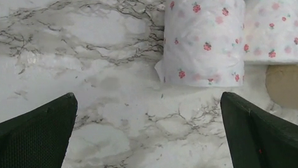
Approach-axis distance from fingertips to the pink-dotted roll near 204,38, please.
Approx. 13.3 centimeters.

What lateral correction lines the TCP up with the pink-dotted roll near 204,38?
6.0 centimeters to the right.

